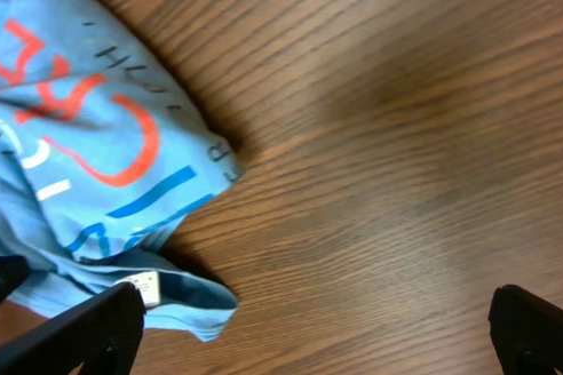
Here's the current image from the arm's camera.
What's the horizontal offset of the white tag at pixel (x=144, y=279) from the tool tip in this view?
12.9 centimetres left.
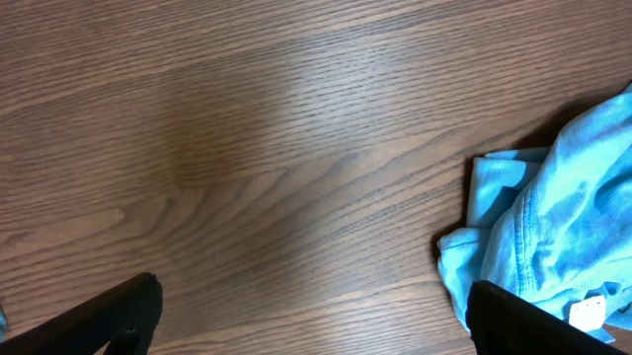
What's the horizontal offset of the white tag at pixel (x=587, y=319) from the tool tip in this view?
23.3 centimetres right.
